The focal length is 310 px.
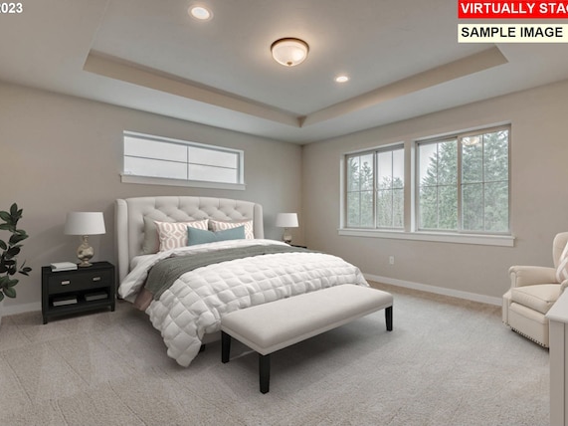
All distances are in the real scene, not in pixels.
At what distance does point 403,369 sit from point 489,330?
1.23 metres

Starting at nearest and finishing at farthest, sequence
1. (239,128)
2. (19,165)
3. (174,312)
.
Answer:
(174,312) < (19,165) < (239,128)

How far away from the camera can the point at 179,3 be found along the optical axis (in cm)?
227

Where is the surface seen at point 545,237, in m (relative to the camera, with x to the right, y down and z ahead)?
(2.80, 0.26, 3.17)

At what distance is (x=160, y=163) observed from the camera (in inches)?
176

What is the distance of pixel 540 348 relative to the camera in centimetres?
235

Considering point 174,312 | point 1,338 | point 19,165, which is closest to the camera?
point 174,312

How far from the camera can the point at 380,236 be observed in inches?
186

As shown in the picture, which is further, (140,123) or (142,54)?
(140,123)

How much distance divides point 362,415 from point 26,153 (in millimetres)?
4061

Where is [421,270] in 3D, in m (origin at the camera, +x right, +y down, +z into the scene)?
(1.93, 0.80, 4.22)

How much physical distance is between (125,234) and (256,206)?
77.1 inches

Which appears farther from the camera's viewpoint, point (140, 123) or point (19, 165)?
point (140, 123)

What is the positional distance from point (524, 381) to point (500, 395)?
29 cm

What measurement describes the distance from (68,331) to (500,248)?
15.1 feet

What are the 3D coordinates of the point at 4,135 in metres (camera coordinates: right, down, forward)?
(-2.91, -0.80, 3.31)

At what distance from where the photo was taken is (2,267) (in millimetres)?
2901

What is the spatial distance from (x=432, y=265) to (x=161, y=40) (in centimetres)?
406

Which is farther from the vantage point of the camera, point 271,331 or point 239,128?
point 239,128

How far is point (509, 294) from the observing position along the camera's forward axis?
2.68 meters

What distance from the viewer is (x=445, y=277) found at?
3.97 m

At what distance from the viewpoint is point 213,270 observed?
102 inches

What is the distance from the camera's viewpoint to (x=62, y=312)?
313 centimetres
